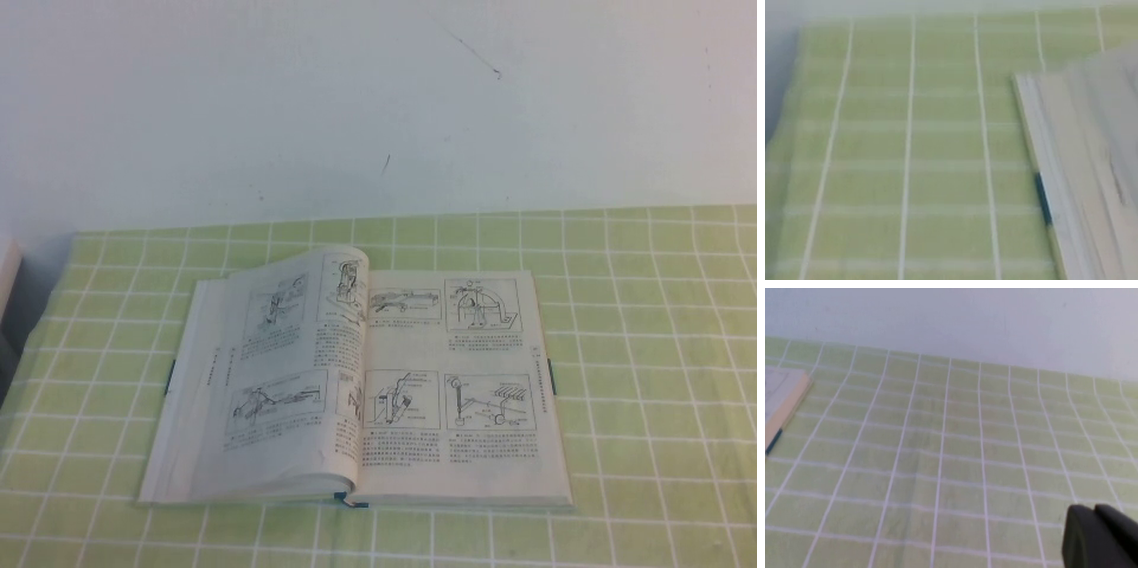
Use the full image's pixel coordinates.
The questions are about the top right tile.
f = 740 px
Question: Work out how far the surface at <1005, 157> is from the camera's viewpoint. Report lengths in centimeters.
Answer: 48.0 cm

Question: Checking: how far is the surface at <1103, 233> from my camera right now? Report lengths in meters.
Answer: 0.412 m

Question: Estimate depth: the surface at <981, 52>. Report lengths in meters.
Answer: 0.581 m

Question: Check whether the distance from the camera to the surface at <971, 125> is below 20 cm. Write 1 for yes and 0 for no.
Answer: 0

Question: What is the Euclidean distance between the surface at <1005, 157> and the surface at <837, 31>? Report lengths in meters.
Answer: 0.212 m

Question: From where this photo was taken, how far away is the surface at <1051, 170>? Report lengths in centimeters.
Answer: 46.1 cm

